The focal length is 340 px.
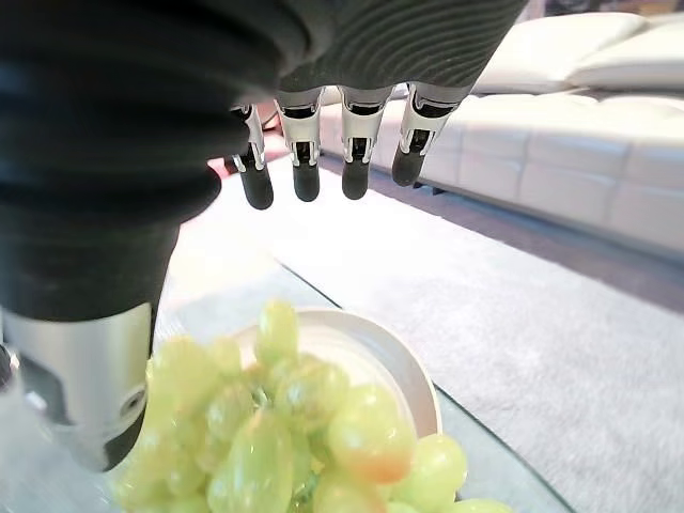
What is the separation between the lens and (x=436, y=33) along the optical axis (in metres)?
0.07

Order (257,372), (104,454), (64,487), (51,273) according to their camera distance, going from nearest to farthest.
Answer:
(51,273), (104,454), (257,372), (64,487)

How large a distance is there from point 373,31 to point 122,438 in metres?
0.11

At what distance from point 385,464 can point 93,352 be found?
0.412 ft

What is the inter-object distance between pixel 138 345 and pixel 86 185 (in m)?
0.04

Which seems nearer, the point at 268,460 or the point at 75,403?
the point at 75,403

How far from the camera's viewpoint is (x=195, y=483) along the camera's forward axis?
0.466 feet

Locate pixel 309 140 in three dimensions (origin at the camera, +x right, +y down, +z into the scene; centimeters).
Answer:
(-0.9, -6.9, 17.5)

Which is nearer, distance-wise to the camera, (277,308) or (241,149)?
(241,149)

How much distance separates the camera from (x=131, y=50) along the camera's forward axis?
4.1 cm

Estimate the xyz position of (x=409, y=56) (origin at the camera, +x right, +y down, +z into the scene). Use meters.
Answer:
(0.018, -0.047, 0.074)

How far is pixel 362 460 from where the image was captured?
143 mm

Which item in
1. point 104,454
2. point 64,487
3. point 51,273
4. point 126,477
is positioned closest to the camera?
point 51,273

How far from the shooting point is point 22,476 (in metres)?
0.25

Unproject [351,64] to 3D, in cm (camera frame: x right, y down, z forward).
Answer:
(0.6, -4.6, 7.4)

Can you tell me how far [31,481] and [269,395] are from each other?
22.7 centimetres

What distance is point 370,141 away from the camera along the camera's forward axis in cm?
15.9

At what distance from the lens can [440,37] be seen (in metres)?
0.07

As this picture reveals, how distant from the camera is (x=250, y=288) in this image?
0.45m

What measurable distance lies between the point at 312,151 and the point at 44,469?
307mm

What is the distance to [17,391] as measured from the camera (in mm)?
319

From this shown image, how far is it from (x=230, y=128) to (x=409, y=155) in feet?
0.39

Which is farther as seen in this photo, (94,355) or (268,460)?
(268,460)
